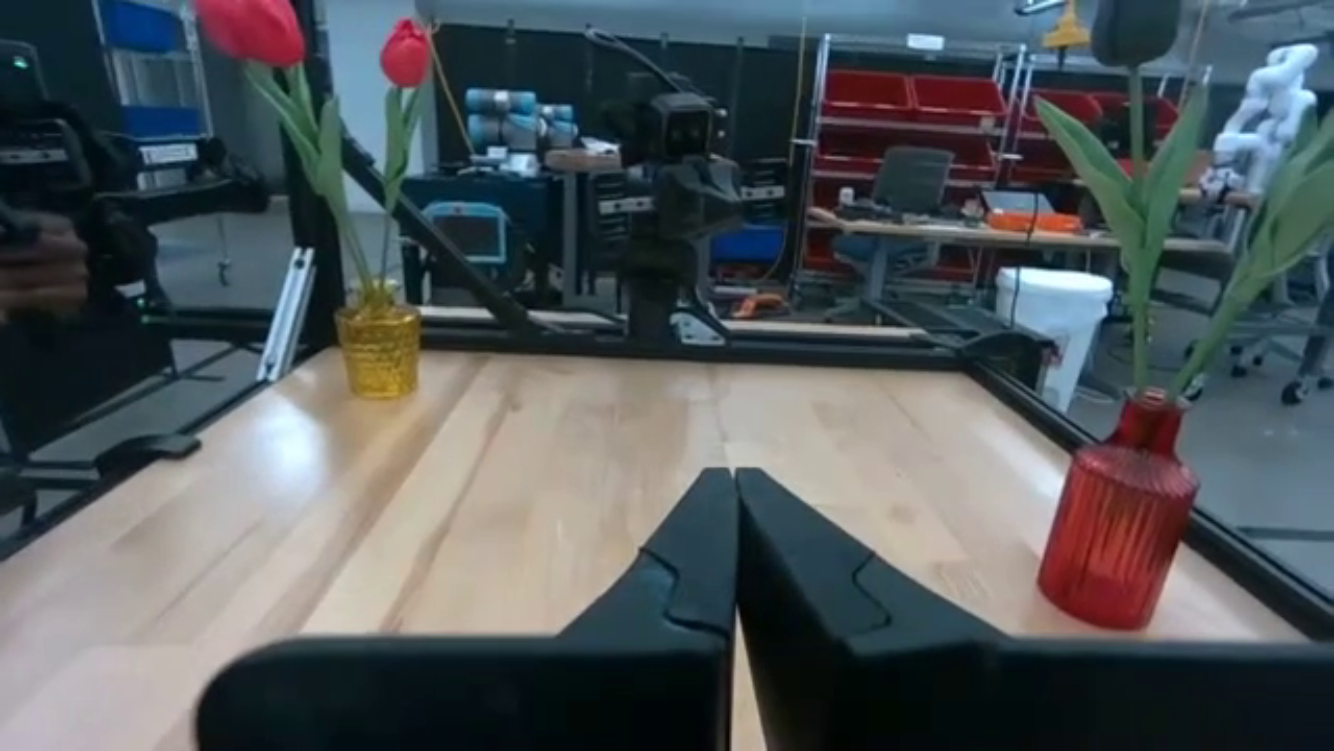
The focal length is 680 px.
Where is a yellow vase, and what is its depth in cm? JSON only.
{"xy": [378, 326], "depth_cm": 60.3}
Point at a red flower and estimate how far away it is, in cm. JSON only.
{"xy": [253, 30], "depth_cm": 43.4}
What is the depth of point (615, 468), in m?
0.512
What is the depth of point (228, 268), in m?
4.237
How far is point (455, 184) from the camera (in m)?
2.644
